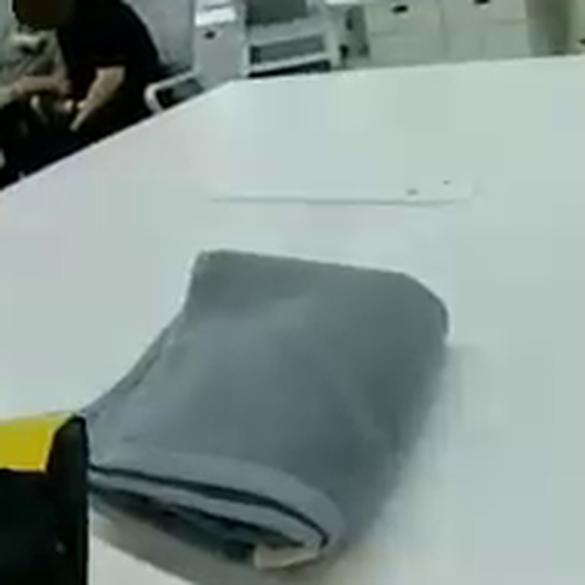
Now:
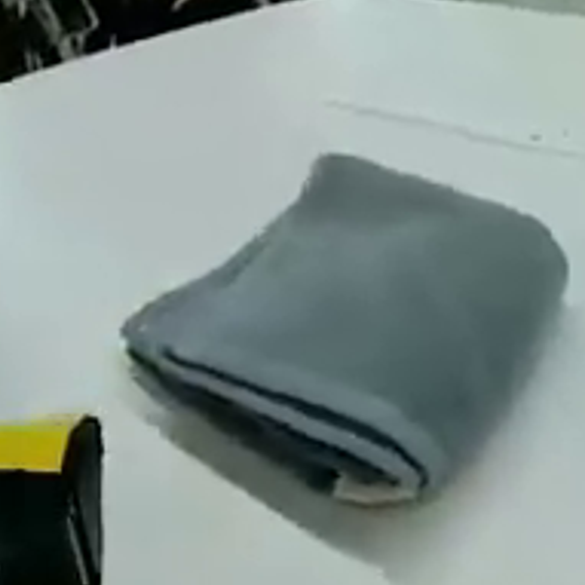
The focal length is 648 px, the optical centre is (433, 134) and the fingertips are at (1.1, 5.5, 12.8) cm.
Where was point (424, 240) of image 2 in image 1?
[305, 316]
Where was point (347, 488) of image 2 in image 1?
[262, 557]
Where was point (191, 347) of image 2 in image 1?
[108, 455]
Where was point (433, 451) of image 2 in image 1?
[333, 511]
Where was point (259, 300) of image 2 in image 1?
[162, 400]
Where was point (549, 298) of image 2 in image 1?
[432, 345]
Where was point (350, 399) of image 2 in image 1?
[254, 476]
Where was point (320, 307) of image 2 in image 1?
[217, 397]
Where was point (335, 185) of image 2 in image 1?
[218, 280]
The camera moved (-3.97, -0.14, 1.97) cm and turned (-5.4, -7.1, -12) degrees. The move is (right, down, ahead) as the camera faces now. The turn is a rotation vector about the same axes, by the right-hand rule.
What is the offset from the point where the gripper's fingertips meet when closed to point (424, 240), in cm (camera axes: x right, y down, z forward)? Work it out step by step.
Same point in image 1: (305, 316)
Lens distortion: too large to triangulate
Depth by eye: about 32.8 cm
Right of the camera = (x - centre x) * depth / focal length = (424 - 433) * 32.8 / 648 = -0.5 cm
Down from the camera = (y - centre y) * depth / focal length = (240 - 134) * 32.8 / 648 = 5.4 cm
From the fingertips = (right, down, depth) - fingertips = (-0.5, 5.4, 32.8) - (1.1, 5.5, 12.8) = (-1.6, -0.1, 20.0) cm
Is that point where the fingertips would close? no
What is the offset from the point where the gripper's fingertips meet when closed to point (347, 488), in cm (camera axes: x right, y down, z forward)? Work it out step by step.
Same point in image 1: (262, 557)
Lens distortion: too large to triangulate
Depth by eye: about 22.4 cm
Right of the camera: about -3.4 cm
Down from the camera: about 13.8 cm
From the fingertips = (right, down, depth) - fingertips = (-3.4, 13.8, 22.4) - (1.1, 5.5, 12.8) = (-4.5, 8.3, 9.6) cm
Is that point where the fingertips would close? no
